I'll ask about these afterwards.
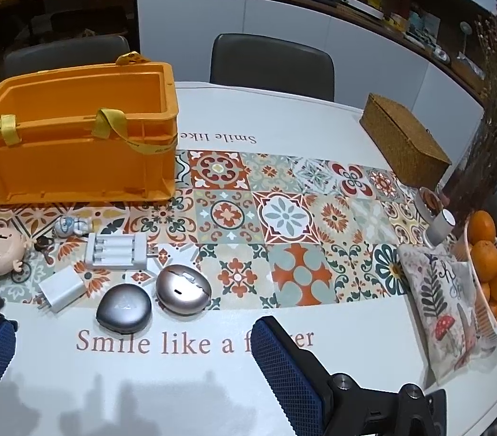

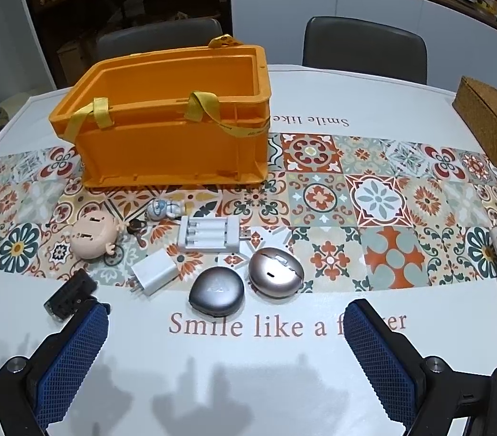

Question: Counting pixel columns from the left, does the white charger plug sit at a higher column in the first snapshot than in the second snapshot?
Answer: No

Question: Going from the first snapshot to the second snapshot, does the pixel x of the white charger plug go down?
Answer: No

